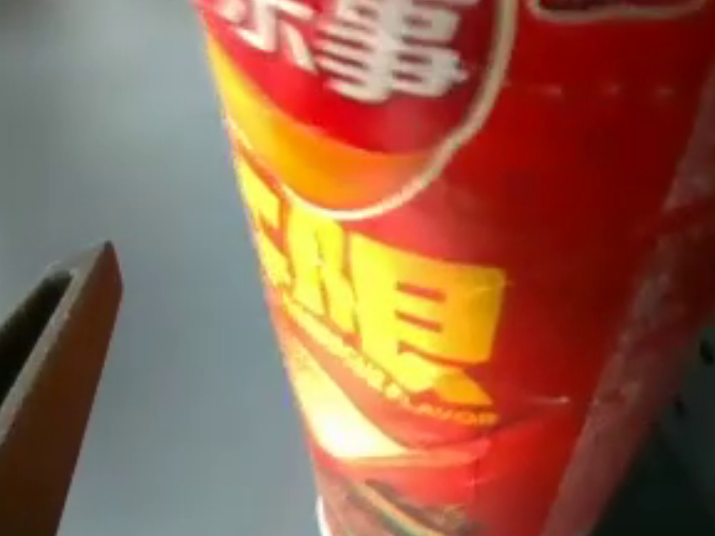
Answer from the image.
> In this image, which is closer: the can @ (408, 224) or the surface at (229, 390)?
The can @ (408, 224)
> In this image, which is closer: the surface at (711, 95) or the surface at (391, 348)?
The surface at (711, 95)
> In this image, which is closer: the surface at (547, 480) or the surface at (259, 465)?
The surface at (547, 480)
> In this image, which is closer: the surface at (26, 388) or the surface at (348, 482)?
The surface at (26, 388)
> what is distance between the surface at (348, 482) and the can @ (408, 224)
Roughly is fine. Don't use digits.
Seven centimetres
